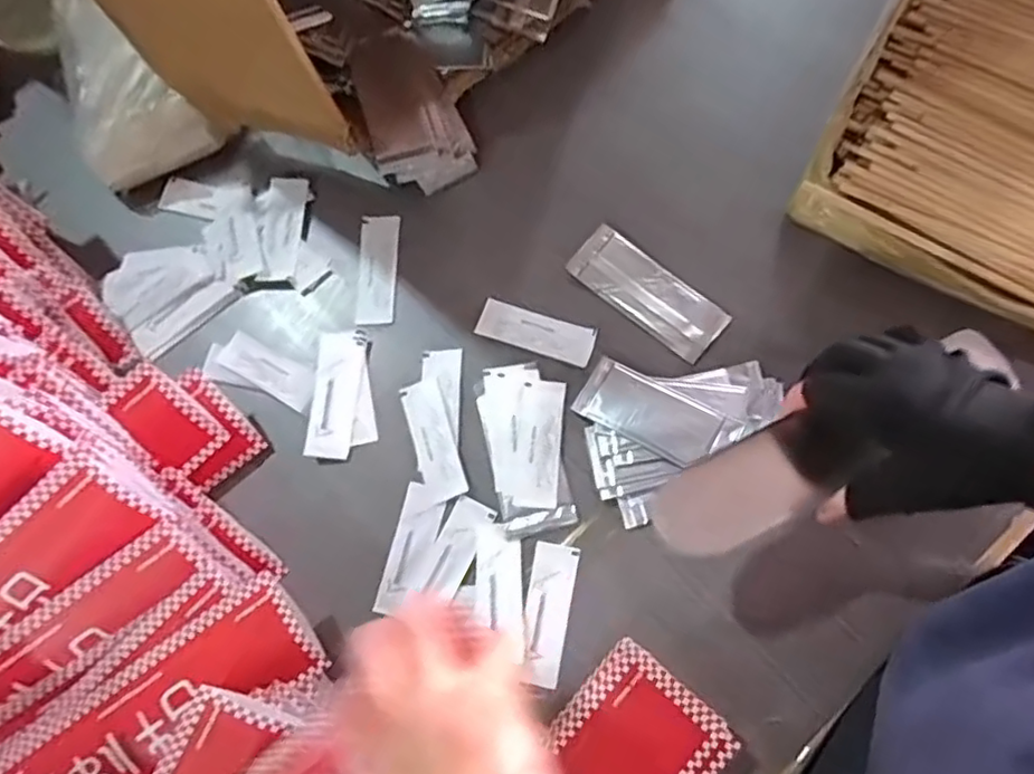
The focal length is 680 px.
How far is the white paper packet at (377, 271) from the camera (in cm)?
53.8
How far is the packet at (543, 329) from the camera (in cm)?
51.1
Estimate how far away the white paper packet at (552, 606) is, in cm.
45.7
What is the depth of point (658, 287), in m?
0.51
